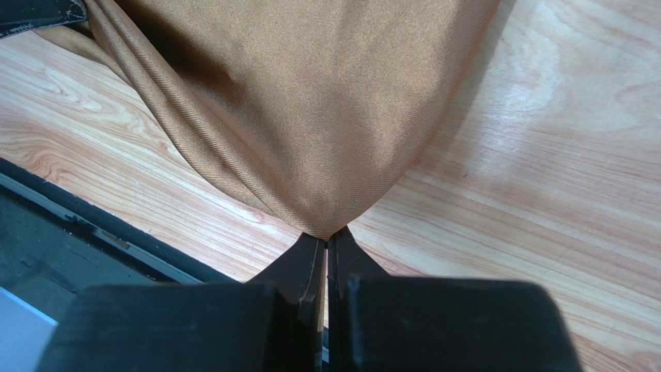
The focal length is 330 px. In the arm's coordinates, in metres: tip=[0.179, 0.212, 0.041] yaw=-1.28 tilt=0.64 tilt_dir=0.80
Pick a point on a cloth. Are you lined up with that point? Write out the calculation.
Cloth: at (297, 89)
Where the gripper would land if it went straight down: (344, 200)
Gap right in the picture ~ -0.022 m
Gap up in the picture ~ 0.056 m
Picture right, in the arm's axes = (cos(yaw), sin(yaw)) = (cos(-1.28), sin(-1.28)) = (0.287, -0.958)
Picture up, in the arm's axes = (-sin(yaw), cos(yaw)) = (0.958, 0.287)
Move = gap right * picture right + gap up * picture up = -0.022 * (0.287, -0.958) + 0.056 * (0.958, 0.287) = (0.047, 0.037) m
Goal = tip + move = (0.179, 0.212) + (0.047, 0.037) = (0.226, 0.249) m
Length of the move = sqrt(0.047**2 + 0.037**2) = 0.060 m
Lined up (within 0.02 m)? 0.060 >= 0.02, so no
